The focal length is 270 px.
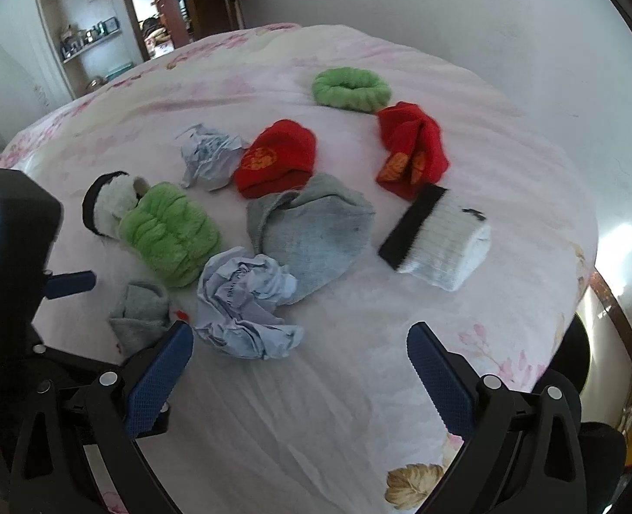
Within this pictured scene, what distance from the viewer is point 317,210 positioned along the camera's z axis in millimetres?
153

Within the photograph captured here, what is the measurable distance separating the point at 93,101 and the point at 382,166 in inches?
33.60

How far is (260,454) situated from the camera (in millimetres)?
118

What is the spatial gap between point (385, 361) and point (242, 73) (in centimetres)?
46.3

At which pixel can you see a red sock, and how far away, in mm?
[279,162], 203 mm

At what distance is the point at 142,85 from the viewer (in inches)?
18.11

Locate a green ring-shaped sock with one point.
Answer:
(349, 88)

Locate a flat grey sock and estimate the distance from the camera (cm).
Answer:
(314, 235), 15.4 cm

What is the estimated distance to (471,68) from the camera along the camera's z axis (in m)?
0.680

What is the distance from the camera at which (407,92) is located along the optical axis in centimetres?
29.8

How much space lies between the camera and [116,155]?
0.290 metres

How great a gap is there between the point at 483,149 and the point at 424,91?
0.420 feet

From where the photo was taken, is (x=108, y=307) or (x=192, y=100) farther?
(x=192, y=100)

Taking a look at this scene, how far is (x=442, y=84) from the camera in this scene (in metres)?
0.301

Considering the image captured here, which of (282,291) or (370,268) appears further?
(370,268)

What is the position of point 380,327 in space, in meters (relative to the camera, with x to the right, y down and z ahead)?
(0.040, 0.043, 0.158)

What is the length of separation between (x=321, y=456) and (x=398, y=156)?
21.5 cm

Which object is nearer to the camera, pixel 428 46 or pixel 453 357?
pixel 453 357

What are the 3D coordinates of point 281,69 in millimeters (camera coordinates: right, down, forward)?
(-51, -305, 357)

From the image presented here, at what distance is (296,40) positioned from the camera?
0.410 metres
